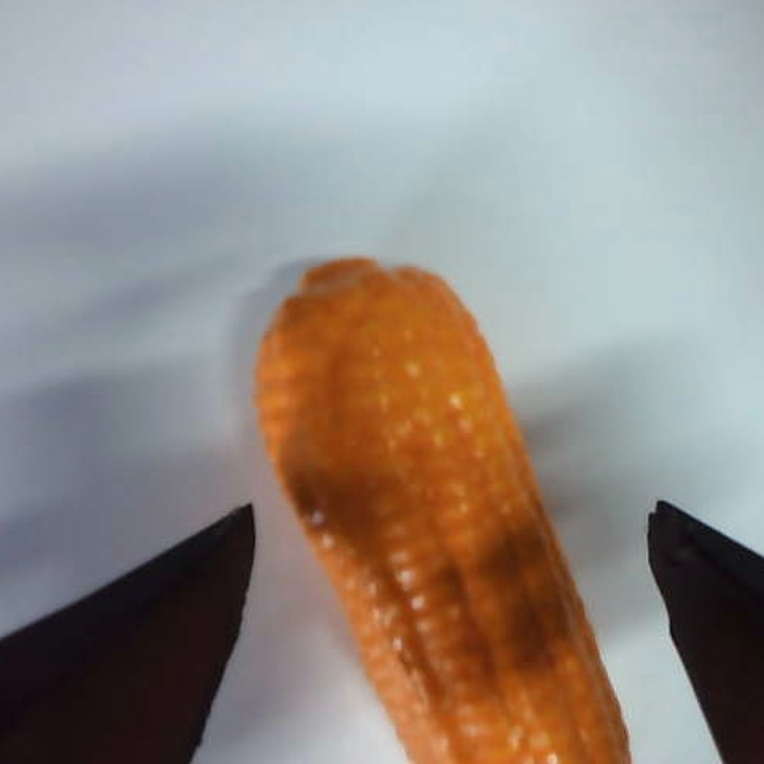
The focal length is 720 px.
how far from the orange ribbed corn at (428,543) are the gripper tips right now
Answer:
0.8 cm
